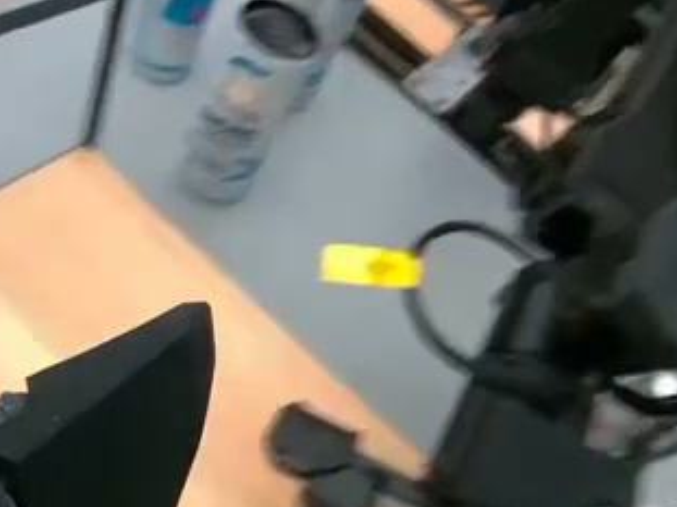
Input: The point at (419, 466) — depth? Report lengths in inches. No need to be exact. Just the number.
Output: 18
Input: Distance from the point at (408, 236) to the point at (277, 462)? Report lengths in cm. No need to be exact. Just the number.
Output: 36
